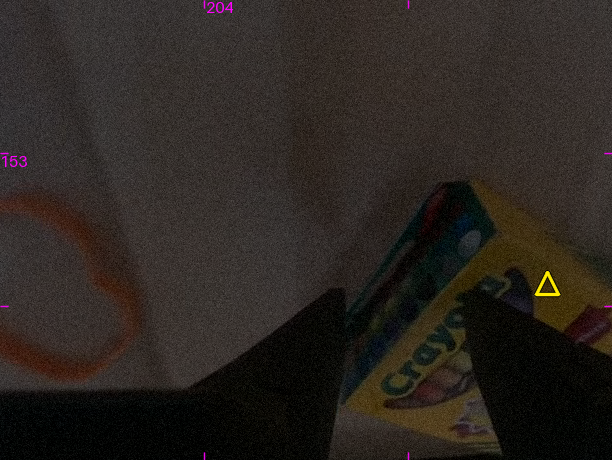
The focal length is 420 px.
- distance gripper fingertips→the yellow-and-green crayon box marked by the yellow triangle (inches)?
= 1.4
